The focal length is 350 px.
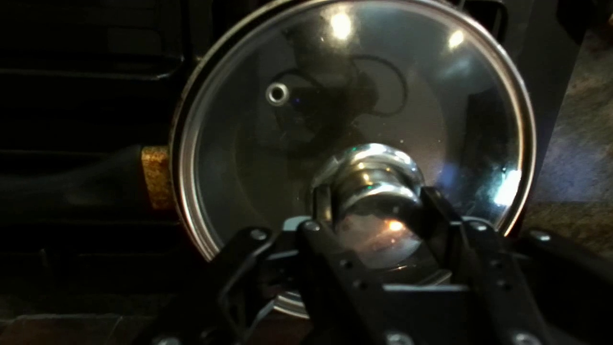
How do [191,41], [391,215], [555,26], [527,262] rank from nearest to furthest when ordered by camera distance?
[527,262], [391,215], [191,41], [555,26]

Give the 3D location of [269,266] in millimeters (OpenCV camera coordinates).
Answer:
(-13, 30, 113)

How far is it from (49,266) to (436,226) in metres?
0.27

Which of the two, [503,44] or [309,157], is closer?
[309,157]

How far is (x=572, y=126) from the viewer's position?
1.006 feet

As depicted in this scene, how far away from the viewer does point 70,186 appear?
0.611 ft

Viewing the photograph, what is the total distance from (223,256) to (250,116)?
9.0 centimetres

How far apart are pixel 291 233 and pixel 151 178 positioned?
0.11 metres

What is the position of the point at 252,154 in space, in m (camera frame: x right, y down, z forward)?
(-0.030, -0.010, 0.188)

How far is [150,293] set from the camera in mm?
338

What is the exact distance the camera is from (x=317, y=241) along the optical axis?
115mm

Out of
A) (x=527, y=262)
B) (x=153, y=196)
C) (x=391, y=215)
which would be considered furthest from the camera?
(x=153, y=196)

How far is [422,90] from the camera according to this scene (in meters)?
0.18

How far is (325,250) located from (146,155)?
5.25 inches

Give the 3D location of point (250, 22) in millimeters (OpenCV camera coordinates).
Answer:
(-26, -66, 154)

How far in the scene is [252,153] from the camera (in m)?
0.19

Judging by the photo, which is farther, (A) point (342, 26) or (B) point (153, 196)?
(B) point (153, 196)

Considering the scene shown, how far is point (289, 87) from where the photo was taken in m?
0.17

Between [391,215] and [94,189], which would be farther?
[94,189]

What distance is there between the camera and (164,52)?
231 millimetres

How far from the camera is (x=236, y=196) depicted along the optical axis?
19.8 centimetres

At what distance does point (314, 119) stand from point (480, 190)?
10.4cm

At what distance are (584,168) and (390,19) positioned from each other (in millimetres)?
280
